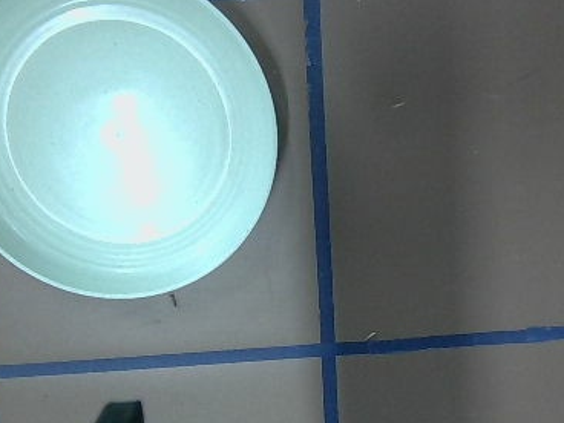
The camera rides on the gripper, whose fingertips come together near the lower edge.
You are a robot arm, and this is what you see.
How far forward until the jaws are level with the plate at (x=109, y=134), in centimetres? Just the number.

29.1

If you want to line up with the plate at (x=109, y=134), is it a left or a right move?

left

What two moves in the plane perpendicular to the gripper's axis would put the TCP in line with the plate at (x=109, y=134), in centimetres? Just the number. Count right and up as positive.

(-13.9, 4.4)

